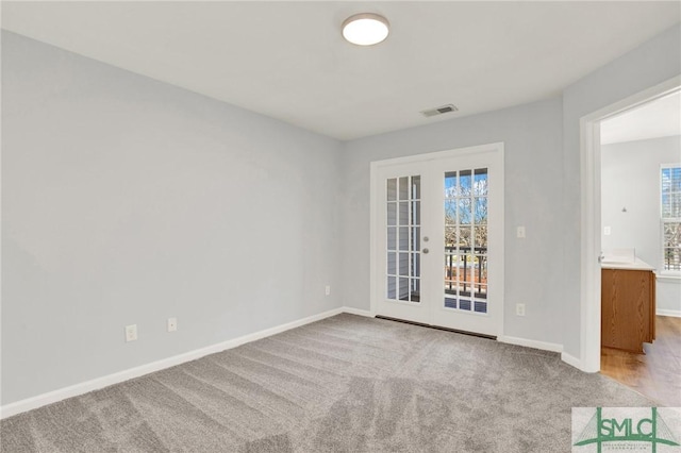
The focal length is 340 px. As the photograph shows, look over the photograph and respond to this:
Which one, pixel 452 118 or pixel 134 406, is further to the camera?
pixel 452 118

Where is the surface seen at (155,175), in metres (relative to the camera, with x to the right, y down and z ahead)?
(-1.57, -0.43, 2.90)

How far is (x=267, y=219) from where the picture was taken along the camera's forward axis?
3.84m

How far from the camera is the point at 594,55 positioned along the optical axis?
2.50m

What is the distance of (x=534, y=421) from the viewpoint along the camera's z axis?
2.10 metres

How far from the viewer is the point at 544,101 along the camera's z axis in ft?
11.1

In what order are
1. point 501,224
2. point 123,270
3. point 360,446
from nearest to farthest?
1. point 360,446
2. point 123,270
3. point 501,224

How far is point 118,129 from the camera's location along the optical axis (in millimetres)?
2680

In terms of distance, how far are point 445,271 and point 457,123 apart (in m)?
1.74

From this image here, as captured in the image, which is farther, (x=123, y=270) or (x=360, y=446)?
(x=123, y=270)

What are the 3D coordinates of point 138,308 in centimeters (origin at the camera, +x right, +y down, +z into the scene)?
(-165, 68, 279)

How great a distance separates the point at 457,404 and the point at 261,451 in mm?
1309

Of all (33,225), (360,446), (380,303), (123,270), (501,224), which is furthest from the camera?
(380,303)

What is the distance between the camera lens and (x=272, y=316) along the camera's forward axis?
3881mm

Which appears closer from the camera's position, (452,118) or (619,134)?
(452,118)

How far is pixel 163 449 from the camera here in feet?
6.13

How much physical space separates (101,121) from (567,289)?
4151 millimetres

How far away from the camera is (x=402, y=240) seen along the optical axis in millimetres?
4461

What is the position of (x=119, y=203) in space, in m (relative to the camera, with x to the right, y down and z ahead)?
(-1.74, -0.18, 2.68)

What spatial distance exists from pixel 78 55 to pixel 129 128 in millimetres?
562

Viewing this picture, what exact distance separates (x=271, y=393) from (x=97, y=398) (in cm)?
122

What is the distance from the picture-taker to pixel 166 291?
297cm

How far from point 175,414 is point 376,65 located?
2861 mm
